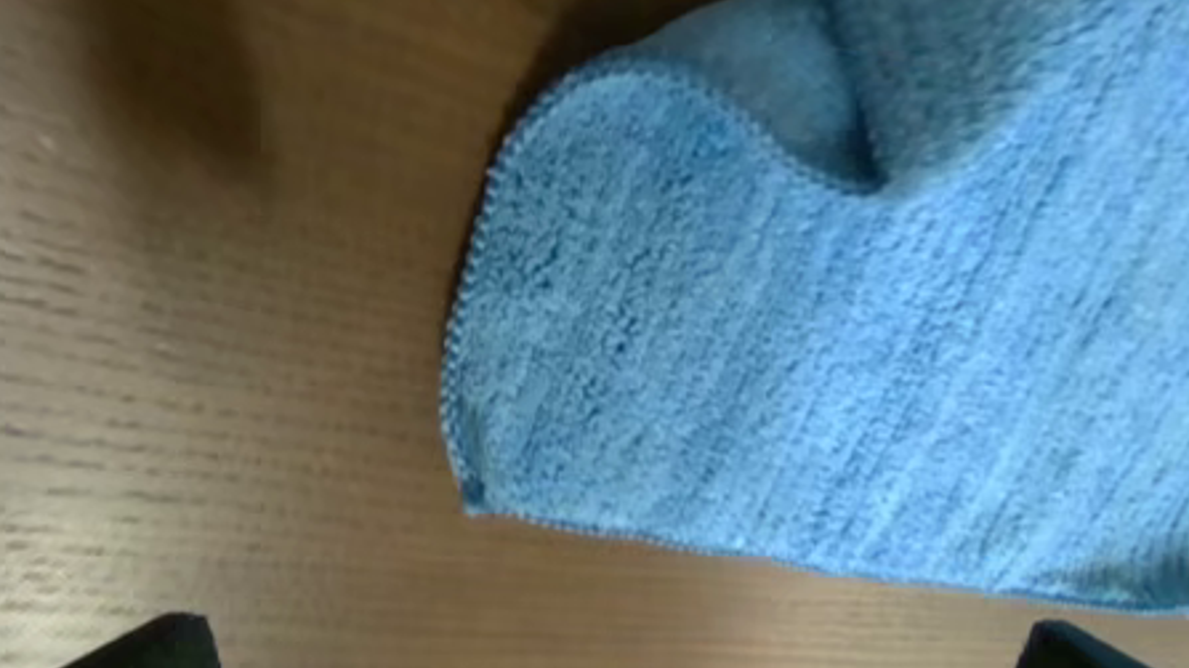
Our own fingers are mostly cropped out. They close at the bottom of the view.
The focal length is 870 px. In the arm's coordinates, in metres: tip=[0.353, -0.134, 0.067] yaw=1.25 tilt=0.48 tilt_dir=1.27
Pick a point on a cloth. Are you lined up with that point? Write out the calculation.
Cloth: at (934, 235)
Where the gripper would land: (408, 375)
Gap right in the image: about 0.123 m
Gap up in the image: about 0.013 m
Image right, in the arm's axes = (cos(yaw), sin(yaw)) = (cos(1.25), sin(1.25)) = (0.315, 0.949)
Image up, in the arm's axes = (-sin(yaw), cos(yaw)) = (-0.949, 0.315)
Move = gap right * image right + gap up * image up = 0.123 * (0.315, 0.949) + 0.013 * (-0.949, 0.315) = (0.026, 0.121) m
Target = tip + move = (0.353, -0.134) + (0.026, 0.121) = (0.379, -0.013) m
Distance to move = sqrt(0.026^2 + 0.121^2) = 0.124 m
Lined up (within 0.02 m)? 0.124 >= 0.02, so no
